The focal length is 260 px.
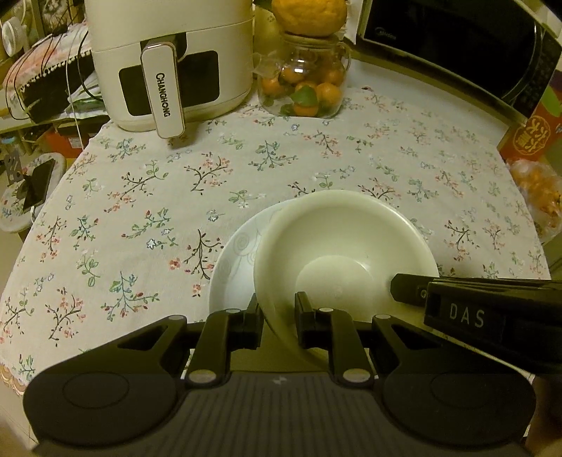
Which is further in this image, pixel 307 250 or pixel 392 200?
pixel 392 200

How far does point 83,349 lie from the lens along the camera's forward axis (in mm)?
162

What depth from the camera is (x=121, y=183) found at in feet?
0.852

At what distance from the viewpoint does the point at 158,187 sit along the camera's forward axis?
0.260 m

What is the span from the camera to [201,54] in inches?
9.58

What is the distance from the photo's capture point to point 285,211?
156 mm

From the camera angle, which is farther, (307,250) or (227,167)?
(227,167)

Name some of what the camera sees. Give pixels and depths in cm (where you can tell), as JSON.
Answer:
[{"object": "cream bowl", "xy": [346, 253], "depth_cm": 18.3}, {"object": "black microwave", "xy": [456, 46]}, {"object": "white plate", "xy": [233, 270], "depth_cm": 18.0}, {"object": "white air fryer", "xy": [172, 59], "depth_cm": 19.4}]

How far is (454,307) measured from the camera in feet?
0.273

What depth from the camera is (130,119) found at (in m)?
0.287

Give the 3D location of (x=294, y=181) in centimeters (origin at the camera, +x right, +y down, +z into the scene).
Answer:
(1.7, -6.0, 27.6)

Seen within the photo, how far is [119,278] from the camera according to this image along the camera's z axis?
0.662ft

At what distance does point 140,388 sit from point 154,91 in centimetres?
26.7

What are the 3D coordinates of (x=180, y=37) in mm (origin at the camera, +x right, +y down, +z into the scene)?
(-111, -226, 213)

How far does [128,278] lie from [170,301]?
0.048m

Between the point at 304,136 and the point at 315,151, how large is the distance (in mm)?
30

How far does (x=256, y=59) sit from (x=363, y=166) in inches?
8.09
